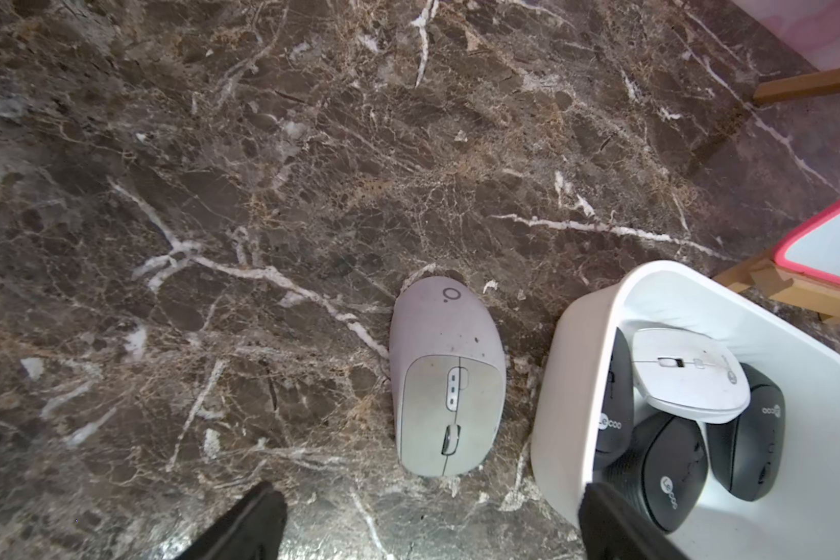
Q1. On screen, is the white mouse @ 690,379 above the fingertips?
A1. Yes

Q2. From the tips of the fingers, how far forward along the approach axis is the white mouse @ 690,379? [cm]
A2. 12.5 cm

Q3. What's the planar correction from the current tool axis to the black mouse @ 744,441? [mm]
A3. Right: 234 mm / down: 112 mm

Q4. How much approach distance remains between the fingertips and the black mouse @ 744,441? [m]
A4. 0.122 m

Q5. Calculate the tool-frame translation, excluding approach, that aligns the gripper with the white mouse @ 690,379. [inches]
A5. Right: 7.0 in / down: 2.4 in

